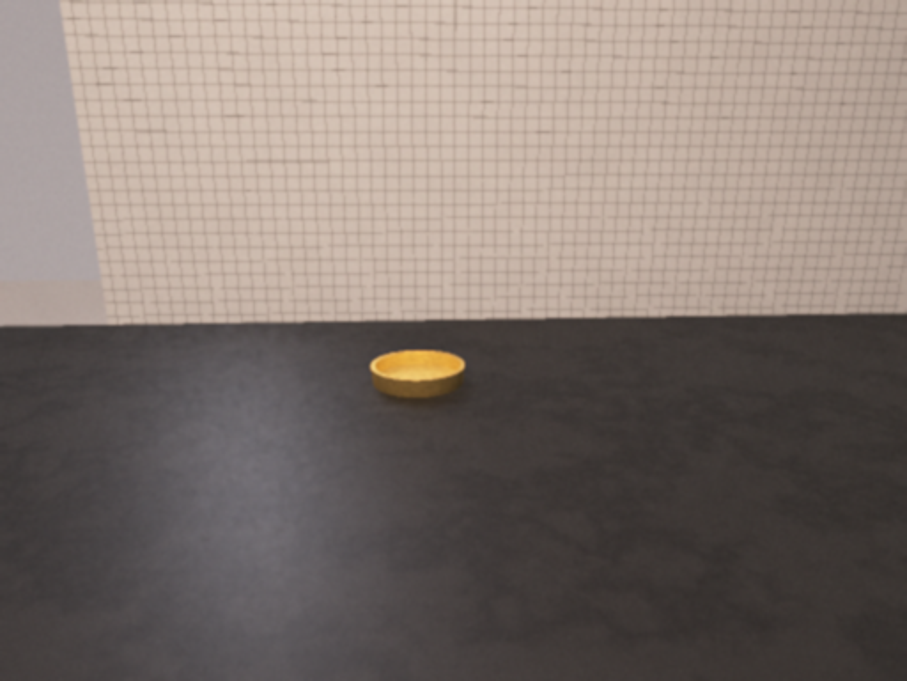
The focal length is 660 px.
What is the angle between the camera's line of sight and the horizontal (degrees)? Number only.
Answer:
16
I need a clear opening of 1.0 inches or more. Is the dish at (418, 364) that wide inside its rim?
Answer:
Yes.
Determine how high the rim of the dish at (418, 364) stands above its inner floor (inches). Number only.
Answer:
0.3
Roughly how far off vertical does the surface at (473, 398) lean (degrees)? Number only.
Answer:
90
